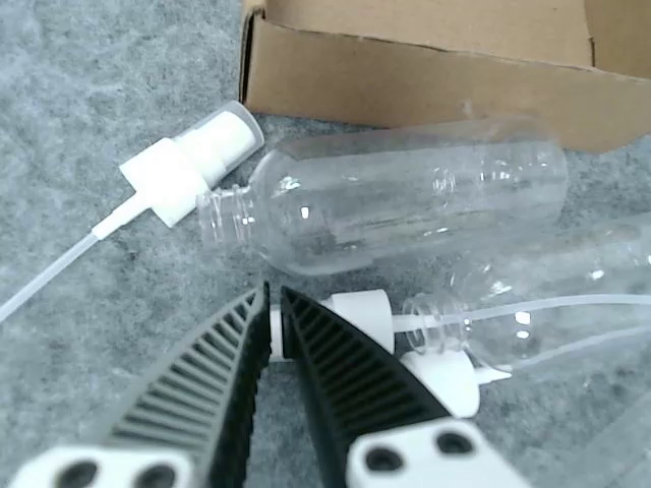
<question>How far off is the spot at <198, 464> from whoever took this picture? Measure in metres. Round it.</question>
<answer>Around 0.08 metres.</answer>
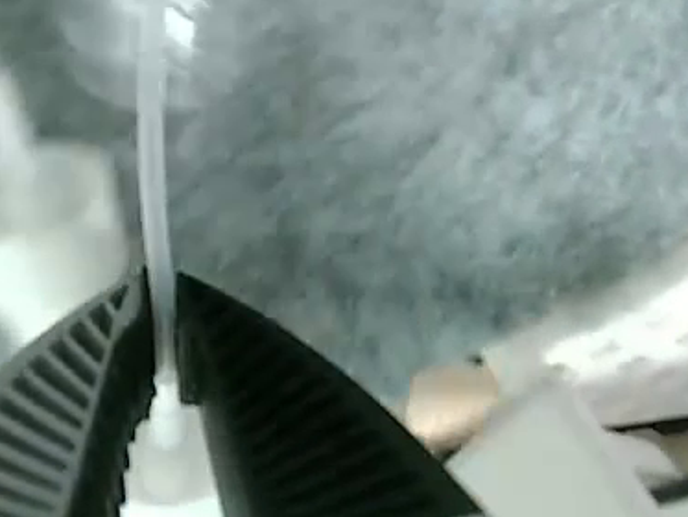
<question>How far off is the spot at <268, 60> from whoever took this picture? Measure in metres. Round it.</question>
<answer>Around 0.12 metres.</answer>
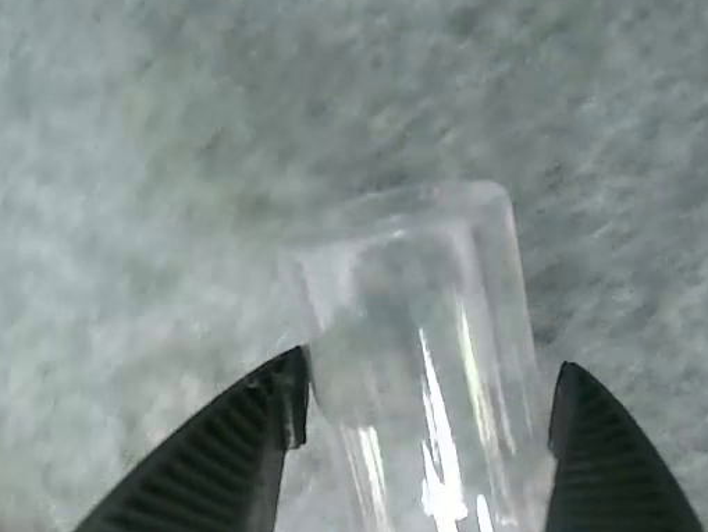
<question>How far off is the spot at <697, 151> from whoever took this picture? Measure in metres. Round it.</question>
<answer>Around 0.11 metres.</answer>
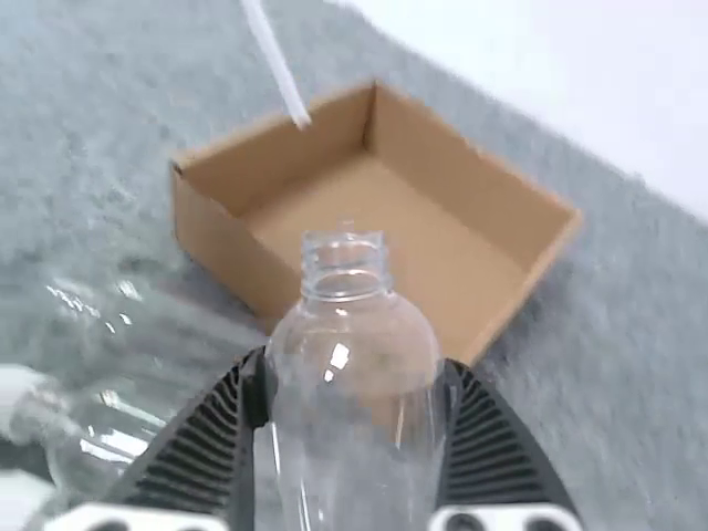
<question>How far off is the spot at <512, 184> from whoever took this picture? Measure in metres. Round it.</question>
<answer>Around 0.29 metres.</answer>
